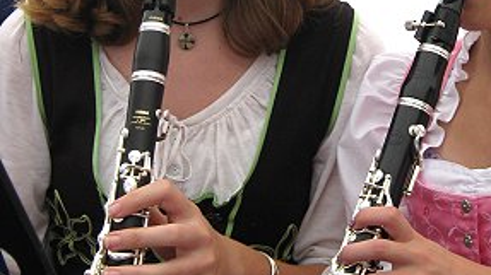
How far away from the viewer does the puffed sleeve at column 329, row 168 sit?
6.5 ft
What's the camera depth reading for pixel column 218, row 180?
6.3 ft
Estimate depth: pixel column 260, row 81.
6.5 ft
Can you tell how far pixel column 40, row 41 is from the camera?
6.6 ft
